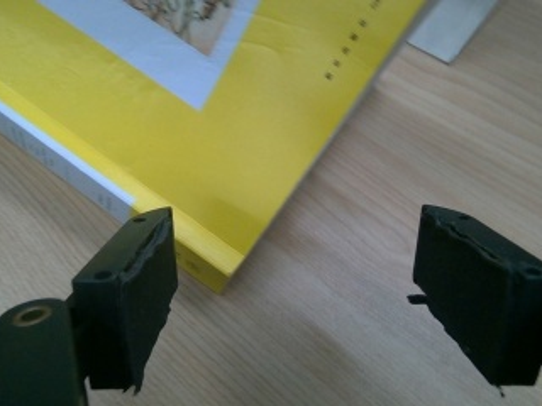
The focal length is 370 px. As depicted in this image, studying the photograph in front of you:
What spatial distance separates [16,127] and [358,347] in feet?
0.503

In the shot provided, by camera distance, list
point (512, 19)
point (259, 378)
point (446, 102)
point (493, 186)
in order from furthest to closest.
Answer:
point (512, 19) > point (446, 102) > point (493, 186) > point (259, 378)

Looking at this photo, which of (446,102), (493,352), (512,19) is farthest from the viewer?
(512,19)

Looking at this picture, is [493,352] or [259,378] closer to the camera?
[493,352]

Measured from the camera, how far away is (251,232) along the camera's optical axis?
130 millimetres

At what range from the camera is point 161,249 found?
80 mm

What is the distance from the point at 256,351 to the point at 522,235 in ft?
0.410

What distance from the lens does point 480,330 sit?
0.235 feet

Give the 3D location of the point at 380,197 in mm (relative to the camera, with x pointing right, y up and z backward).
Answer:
(48, 3, -163)

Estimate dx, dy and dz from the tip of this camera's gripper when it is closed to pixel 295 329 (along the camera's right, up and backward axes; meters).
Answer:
(0.002, -0.038, -0.016)

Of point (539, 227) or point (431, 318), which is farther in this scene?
point (539, 227)

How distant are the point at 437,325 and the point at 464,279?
69 mm

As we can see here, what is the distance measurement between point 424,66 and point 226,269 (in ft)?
0.571

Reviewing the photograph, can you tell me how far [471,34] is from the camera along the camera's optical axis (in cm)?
23.8

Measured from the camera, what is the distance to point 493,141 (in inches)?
7.50

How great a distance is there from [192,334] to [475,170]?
14.9cm

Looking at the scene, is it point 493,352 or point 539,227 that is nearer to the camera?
point 493,352

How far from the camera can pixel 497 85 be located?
215mm

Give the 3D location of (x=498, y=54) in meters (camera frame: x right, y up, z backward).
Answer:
(0.143, 0.093, -0.233)

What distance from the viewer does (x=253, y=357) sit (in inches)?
4.81

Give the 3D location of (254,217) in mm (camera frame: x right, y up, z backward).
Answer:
(-6, -5, -129)

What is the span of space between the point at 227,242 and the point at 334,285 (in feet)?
0.142

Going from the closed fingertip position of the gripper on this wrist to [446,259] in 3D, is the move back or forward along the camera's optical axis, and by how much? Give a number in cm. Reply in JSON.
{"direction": "back", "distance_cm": 3.0}

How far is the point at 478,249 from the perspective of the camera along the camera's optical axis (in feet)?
0.237

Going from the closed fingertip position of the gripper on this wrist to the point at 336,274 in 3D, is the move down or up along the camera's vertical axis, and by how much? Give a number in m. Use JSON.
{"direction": "down", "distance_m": 0.021}

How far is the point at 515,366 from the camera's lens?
6.7 centimetres

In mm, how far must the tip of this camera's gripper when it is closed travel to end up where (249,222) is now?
22
